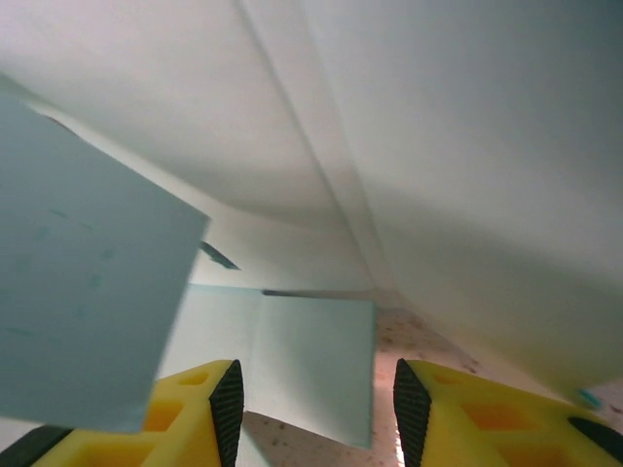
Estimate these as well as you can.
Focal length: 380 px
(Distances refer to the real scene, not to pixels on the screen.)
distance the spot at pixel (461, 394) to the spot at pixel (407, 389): 14mm
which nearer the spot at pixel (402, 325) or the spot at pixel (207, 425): the spot at pixel (207, 425)
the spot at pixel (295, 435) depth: 133mm
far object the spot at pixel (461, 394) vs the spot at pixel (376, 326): the spot at pixel (376, 326)
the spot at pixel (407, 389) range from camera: 81mm
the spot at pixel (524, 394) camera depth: 69mm
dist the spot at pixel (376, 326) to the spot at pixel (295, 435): 51mm
